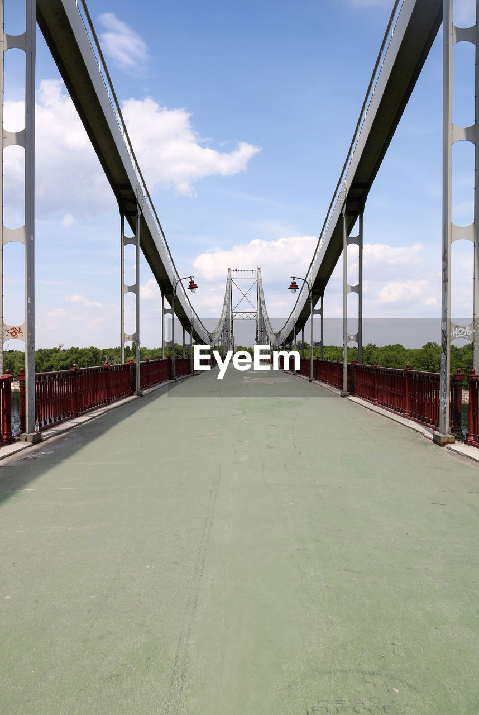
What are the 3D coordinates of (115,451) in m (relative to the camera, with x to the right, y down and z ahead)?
(-1.82, 1.38, 6.54)

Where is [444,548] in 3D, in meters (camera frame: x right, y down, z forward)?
(1.52, 1.41, 3.29)

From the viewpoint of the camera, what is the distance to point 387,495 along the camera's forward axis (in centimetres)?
452

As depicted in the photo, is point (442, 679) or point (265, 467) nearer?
point (442, 679)

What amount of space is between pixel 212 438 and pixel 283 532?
3.90 metres

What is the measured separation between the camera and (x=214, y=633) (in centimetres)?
225

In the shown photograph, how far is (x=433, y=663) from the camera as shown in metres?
2.06

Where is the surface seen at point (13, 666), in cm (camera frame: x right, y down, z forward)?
(-104, 141, 204)

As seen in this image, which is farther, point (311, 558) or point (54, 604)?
point (311, 558)

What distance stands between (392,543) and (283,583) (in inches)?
42.1

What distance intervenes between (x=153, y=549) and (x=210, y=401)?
31.7 feet

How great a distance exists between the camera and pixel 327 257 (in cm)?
2114

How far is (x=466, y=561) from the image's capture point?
3.11 metres

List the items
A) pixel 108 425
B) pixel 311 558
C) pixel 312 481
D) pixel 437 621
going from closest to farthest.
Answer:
pixel 437 621, pixel 311 558, pixel 312 481, pixel 108 425

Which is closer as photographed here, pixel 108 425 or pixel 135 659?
pixel 135 659

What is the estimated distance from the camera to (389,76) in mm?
11133

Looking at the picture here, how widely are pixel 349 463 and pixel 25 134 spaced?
23.0 ft

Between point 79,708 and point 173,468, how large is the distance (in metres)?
3.70

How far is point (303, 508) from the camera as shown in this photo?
409cm

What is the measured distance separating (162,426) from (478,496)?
571cm

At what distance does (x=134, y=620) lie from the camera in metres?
2.37

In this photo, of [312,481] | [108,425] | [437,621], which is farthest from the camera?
[108,425]

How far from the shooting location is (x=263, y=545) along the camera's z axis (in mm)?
3291
